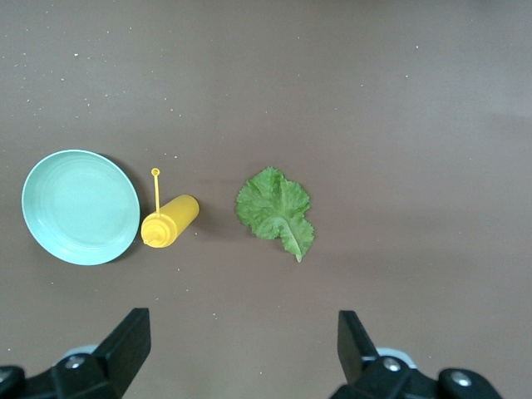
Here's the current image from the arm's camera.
Grasp planning: width of the lettuce at (272, 203), in inches? Roughly is fine.
6

how wide the mint-green plate at (80, 199) is, in inches? Roughly is fine.
8

distance from camera to the lettuce at (272, 203), in inches? Roughly is fine.
22

What's the camera's distance to the yellow squeeze bottle at (163, 226), in inches? Roughly is fine.
16

